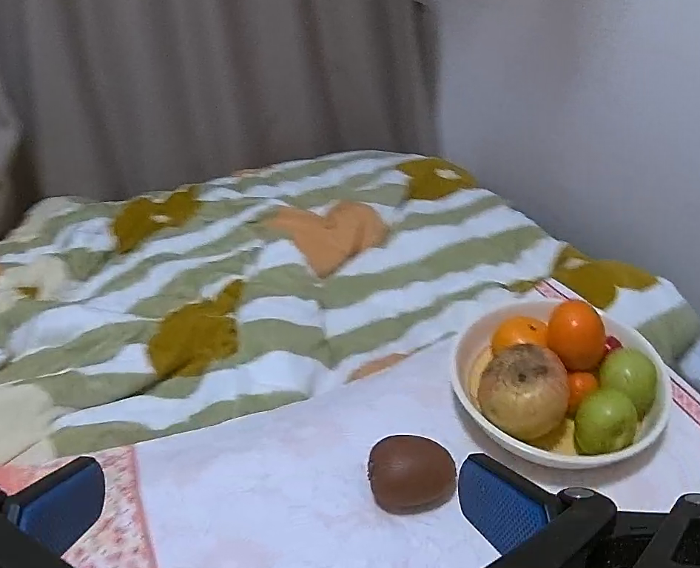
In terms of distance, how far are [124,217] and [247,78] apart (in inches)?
20.35

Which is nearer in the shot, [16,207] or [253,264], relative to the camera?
[253,264]

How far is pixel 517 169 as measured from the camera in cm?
130.9

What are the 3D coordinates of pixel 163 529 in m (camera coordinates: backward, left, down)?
(-0.360, 0.135, 0.180)

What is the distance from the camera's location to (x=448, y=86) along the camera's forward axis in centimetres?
143.4

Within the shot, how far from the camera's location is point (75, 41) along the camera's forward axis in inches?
44.91

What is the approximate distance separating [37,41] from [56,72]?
0.098 m

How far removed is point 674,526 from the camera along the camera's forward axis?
0.269 ft

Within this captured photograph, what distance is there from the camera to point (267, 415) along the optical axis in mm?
479

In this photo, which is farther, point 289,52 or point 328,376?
point 289,52

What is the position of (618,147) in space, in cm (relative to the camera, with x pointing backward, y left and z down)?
(-99.9, -54.4, -28.1)

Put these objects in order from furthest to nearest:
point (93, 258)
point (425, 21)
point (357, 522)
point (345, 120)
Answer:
point (345, 120) > point (425, 21) > point (93, 258) > point (357, 522)

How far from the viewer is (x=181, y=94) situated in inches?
53.11

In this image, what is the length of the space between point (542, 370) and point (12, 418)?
0.688 meters

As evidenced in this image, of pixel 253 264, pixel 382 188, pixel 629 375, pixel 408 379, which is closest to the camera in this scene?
pixel 629 375

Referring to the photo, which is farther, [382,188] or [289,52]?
[289,52]

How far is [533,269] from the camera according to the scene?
3.097ft

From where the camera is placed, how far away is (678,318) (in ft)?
2.297

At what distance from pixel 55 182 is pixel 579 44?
4.195 ft

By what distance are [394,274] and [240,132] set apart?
28.44 inches

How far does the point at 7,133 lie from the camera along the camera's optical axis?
1.049m

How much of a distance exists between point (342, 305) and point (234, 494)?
0.550 meters

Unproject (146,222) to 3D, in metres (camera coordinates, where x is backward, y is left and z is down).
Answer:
(-1.170, 0.448, -0.142)
